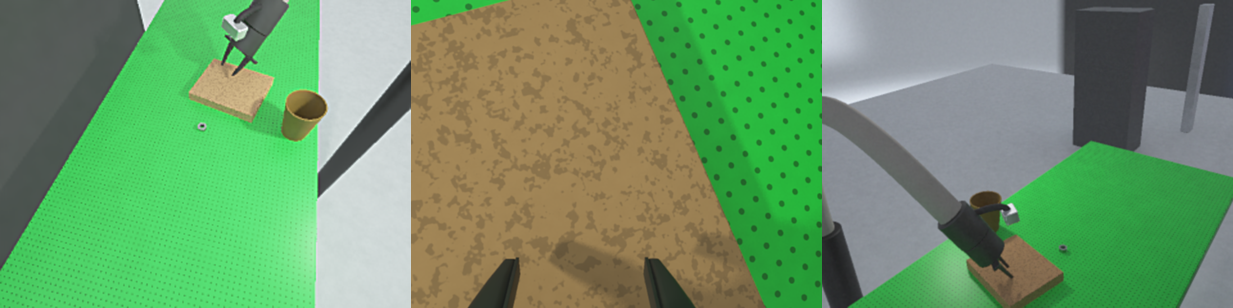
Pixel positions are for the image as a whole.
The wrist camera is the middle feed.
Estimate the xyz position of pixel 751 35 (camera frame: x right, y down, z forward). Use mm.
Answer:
(69, -60, 198)

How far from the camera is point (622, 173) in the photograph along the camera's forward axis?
0.14m

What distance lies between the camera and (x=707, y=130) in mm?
182

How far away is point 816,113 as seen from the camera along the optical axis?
7.86 inches

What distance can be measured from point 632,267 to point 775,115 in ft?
0.36

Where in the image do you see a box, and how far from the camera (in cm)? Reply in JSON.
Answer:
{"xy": [506, 169], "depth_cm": 12.9}

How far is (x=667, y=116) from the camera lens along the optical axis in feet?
0.49

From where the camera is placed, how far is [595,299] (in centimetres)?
12.9

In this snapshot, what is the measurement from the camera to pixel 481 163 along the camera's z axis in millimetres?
127

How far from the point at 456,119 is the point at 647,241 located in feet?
0.26

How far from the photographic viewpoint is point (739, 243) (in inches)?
6.93

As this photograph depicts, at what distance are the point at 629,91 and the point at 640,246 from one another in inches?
2.30

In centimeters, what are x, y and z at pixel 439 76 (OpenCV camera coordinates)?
(-6.2, -2.7, 12.8)

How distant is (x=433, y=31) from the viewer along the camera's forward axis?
0.426 feet

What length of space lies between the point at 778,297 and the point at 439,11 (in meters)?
0.20
